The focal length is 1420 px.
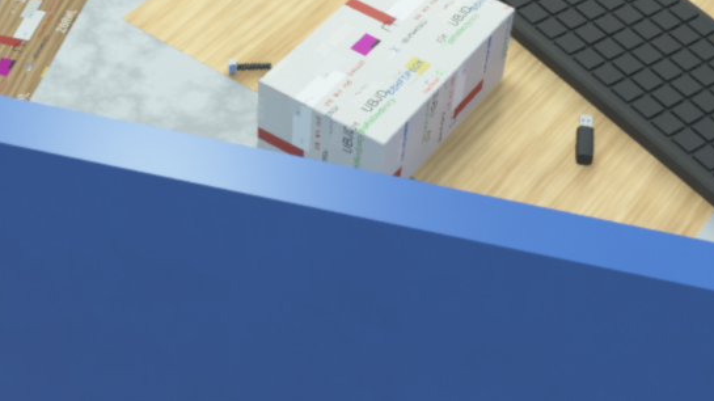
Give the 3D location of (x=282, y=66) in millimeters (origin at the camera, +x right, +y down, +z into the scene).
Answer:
(-45, -82, 871)

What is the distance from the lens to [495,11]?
3.025ft

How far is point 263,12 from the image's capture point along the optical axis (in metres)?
0.999

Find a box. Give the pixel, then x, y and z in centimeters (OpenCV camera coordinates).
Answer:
(387,74), at (1.9, -7.8, 87.3)

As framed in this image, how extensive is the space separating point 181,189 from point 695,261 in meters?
0.161

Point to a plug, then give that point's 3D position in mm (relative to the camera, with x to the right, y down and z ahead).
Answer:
(584, 140), at (148, -39, 916)

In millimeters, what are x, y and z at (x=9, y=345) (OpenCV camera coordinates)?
(-127, 53, 528)

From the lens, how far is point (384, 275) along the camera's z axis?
0.454 m

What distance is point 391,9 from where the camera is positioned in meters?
0.916

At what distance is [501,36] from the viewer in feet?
3.038

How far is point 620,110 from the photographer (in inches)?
36.77

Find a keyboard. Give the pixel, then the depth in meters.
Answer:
(672, 76), 0.956 meters

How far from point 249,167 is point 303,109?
40.7cm

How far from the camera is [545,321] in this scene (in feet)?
1.486

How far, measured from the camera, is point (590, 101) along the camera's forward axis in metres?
0.953
